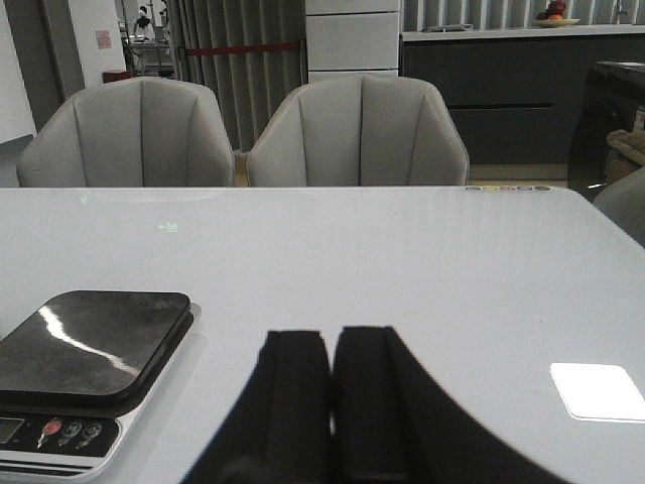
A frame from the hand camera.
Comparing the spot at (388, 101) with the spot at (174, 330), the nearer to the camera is the spot at (174, 330).
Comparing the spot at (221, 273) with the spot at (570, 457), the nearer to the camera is the spot at (570, 457).
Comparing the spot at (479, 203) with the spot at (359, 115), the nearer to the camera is the spot at (479, 203).
